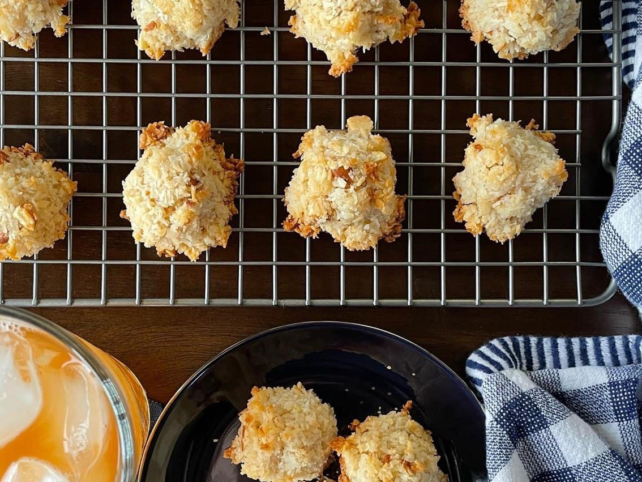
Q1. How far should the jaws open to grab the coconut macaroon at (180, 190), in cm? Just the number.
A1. 4.6

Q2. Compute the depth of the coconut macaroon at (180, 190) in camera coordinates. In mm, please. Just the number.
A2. 405

